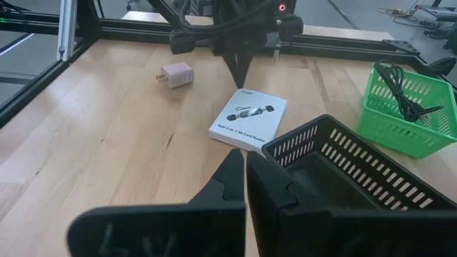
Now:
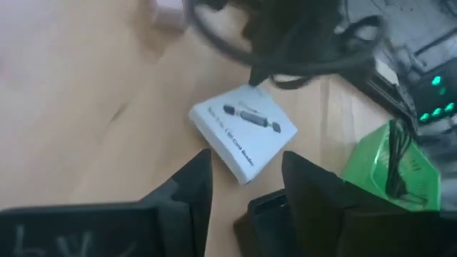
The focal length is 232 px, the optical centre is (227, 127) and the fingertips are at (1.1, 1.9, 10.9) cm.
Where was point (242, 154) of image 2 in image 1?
[254, 139]
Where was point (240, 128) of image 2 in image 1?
[244, 124]
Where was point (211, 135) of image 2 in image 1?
[228, 139]
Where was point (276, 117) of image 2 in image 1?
[267, 102]
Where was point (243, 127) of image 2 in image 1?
[246, 122]
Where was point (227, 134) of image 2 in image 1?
[238, 133]
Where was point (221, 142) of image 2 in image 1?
[237, 139]
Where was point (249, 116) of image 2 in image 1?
[247, 113]
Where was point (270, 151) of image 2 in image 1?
[273, 126]
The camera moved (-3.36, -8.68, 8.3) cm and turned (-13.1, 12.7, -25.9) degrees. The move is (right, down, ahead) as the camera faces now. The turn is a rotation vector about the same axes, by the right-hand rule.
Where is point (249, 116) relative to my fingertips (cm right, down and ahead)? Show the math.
Same point in image 1: (247, 113)
Lens distortion: small
Without the rotation = (247, 113) rotated by (13.1, -12.7, 25.9) degrees = (213, 59)
Parallax in y = 59 - 116 = -57 px
Pixels from centre = 59 - 127 = -68 px
Depth = (focal length × move down - pixels from centre × move ahead) / parallax = (232 × (-8.68) - (-68) × 8.3) / (-57) = (-2013.76 - (-564.4)) / (-57) = -1449.36 / (-57) = 25.4 cm
Right of the camera = (x - centre x) × depth / focal length = (249 - 227) × 25.4 / 232 = 2.4 cm
Down from the camera = (y - centre y) × depth / focal length = (116 - 127) × 25.4 / 232 = -1.2 cm
Offset = (right, down, depth) - fingertips = (2.4, -1.2, 25.4) - (1.1, 1.9, 10.9) = (1.3, -3.1, 14.5) cm
Between the fingers? no
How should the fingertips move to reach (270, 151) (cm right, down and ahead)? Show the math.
Same point in image 1: (273, 126)
Lens distortion: small
Without the rotation = (273, 126) rotated by (13.1, -12.7, 25.9) degrees = (231, 83)
Parallax in y = 83 - 151 = -68 px
Pixels from centre = 83 - 127 = -44 px
Depth = (focal length × move down - pixels from centre × move ahead) / parallax = (232 × (-8.68) - (-44) × 8.3) / (-68) = (-2013.76 - (-365.2)) / (-68) = -1648.56 / (-68) = 24.2 cm
Right of the camera = (x - centre x) × depth / focal length = (270 - 227) × 24.2 / 232 = 4.5 cm
Down from the camera = (y - centre y) × depth / focal length = (151 - 127) × 24.2 / 232 = 2.5 cm
Offset = (right, down, depth) - fingertips = (4.5, 2.5, 24.2) - (1.1, 1.9, 10.9) = (3.4, 0.6, 13.3) cm
Between the fingers? no
